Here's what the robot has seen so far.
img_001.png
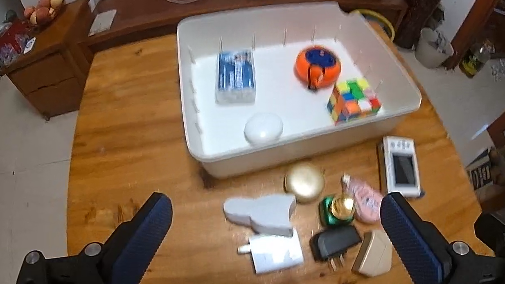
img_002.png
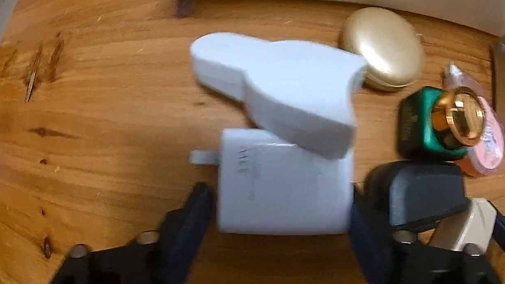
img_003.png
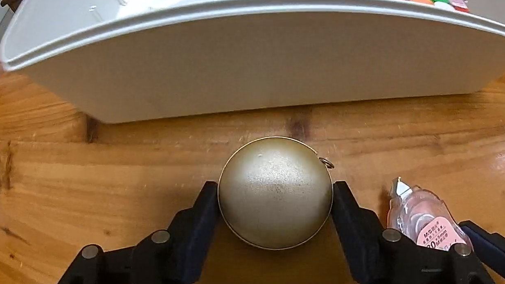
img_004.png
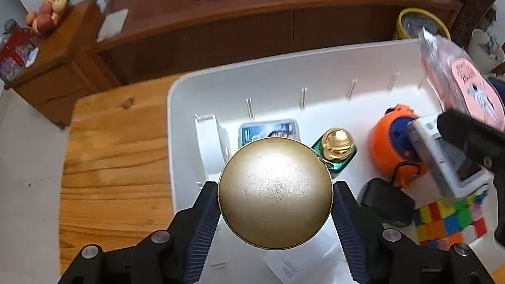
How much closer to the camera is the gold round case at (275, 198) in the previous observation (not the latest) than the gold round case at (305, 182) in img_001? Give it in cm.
20.6
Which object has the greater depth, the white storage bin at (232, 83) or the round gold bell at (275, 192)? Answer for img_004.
white storage bin
